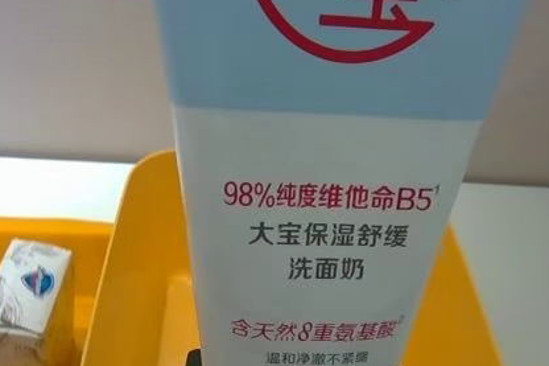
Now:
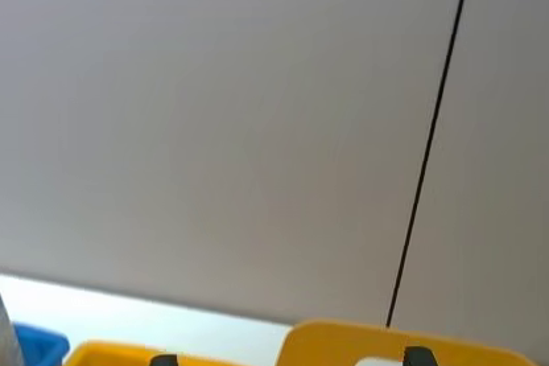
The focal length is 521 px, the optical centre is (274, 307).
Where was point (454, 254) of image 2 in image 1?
hidden
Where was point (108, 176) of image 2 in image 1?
out of view
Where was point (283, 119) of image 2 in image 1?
out of view
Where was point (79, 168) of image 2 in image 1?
out of view
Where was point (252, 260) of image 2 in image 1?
[86, 87]
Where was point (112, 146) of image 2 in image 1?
out of view
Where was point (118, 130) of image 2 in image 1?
out of view
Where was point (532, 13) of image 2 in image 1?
out of view
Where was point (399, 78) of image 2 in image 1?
out of view
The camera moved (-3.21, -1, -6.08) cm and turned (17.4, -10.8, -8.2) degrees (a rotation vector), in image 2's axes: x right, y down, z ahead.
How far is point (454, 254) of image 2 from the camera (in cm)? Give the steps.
Match in image 1: hidden, so can't triangulate
Depth ≈ 51.5 cm
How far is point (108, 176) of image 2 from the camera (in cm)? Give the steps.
Match in image 1: out of view, so can't triangulate
Depth ≈ 56.7 cm
